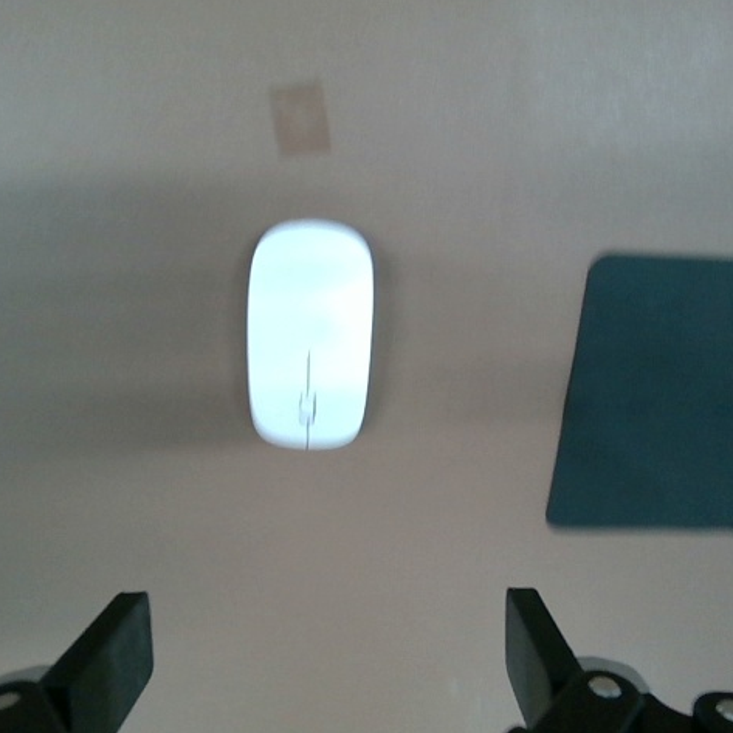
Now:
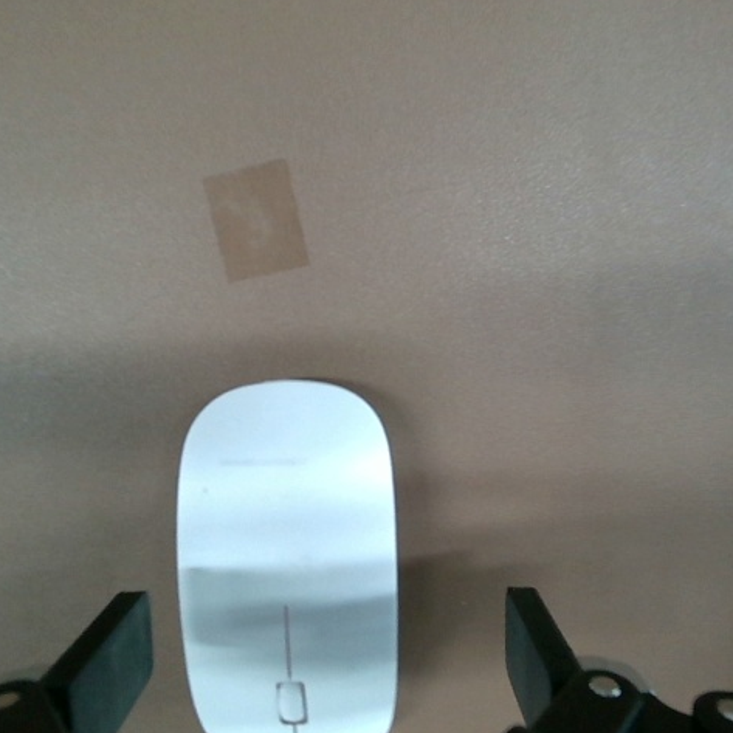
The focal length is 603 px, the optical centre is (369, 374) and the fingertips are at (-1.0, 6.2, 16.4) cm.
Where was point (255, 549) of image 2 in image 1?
[292, 321]
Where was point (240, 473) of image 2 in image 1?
[286, 277]
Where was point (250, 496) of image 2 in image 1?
[291, 291]
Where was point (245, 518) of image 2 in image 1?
[288, 303]
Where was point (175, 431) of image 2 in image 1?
[245, 248]
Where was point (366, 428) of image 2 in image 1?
[360, 257]
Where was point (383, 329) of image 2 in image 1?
[374, 196]
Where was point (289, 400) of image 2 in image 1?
[316, 237]
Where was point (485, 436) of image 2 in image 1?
[430, 268]
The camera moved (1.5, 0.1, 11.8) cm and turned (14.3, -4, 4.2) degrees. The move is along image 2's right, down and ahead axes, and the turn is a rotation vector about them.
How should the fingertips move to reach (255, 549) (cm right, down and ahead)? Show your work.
Match in image 1: (292, 321)
Lens distortion: small
Without the rotation = (292, 321) rotated by (-14.3, 4, -4.2) degrees = (336, 477)
Shift in x = 336 - 255 = 81 px
Pixels from centre = 336 - 369 = -33 px
Depth = (focal length · move right - pixels from centre · move ahead) / shift = (603 · 1.5 - (-33) · 11.8) / 81 = (904.5 - (-389.4)) / 81 = 1293.9 / 81 = 16.0 cm
Right of the camera = (x - centre x) · depth / focal length = (255 - 369) · 16.0 / 603 = -3.0 cm
Down from the camera = (y - centre y) · depth / focal length = (549 - 374) · 16.0 / 603 = 4.6 cm
From the fingertips = (right, down, depth) - fingertips = (-3.0, 4.6, 16.0) - (-1.0, 6.2, 16.4) = (-2.0, -1.6, -0.4) cm
If I closed now, would that point be between the fingertips? maybe
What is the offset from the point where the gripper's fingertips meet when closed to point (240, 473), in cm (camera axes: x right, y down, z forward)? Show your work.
Match in image 1: (286, 277)
Lens distortion: small
Without the rotation = (286, 277) rotated by (-14.3, 4, -4.2) degrees = (328, 433)
Shift in x = 328 - 240 = 88 px
Pixels from centre = 328 - 369 = -41 px
Depth = (focal length · move right - pixels from centre · move ahead) / shift = (603 · 1.5 - (-41) · 11.8) / 88 = (904.5 - (-483.8)) / 88 = 1388.3 / 88 = 15.8 cm
Right of the camera = (x - centre x) · depth / focal length = (240 - 369) · 15.8 / 603 = -3.4 cm
Down from the camera = (y - centre y) · depth / focal length = (473 - 374) · 15.8 / 603 = 2.6 cm
From the fingertips = (right, down, depth) - fingertips = (-3.4, 2.6, 15.8) - (-1.0, 6.2, 16.4) = (-2.4, -3.6, -0.6) cm
If I closed now, would that point be between the fingertips? no
